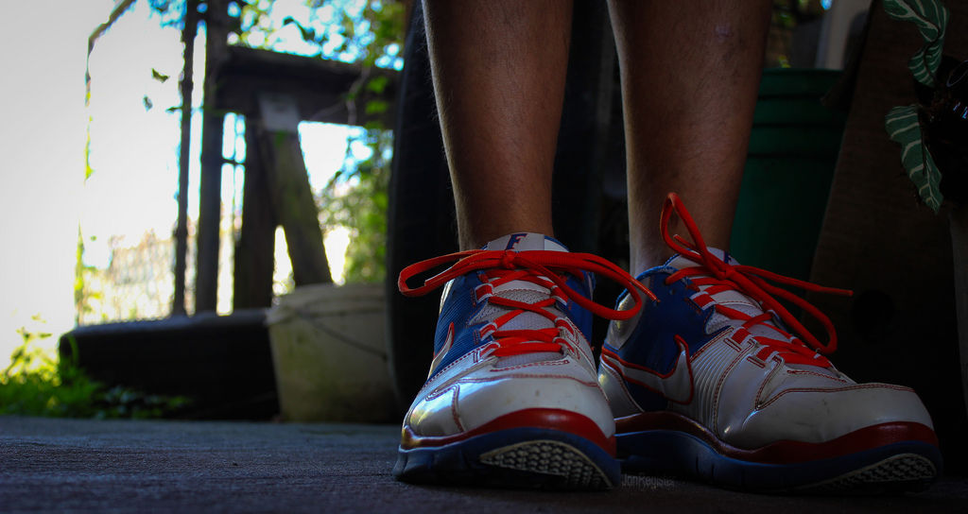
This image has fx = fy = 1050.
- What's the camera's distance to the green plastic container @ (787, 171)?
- 123.1 centimetres
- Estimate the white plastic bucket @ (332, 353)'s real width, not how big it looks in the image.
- 25.9 centimetres
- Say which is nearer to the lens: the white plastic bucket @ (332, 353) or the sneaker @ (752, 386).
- The sneaker
